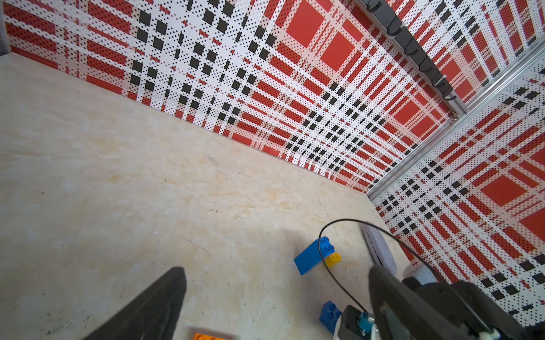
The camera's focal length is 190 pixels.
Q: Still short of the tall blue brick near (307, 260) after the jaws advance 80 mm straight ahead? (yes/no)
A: yes
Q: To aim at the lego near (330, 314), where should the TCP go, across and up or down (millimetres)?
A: right 94 mm; down 271 mm
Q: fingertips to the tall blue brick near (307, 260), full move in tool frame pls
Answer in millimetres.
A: right 62 mm; down 229 mm; forward 193 mm
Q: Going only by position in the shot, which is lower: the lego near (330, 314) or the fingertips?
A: the lego near (330, 314)
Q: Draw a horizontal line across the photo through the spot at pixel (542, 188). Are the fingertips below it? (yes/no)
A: yes
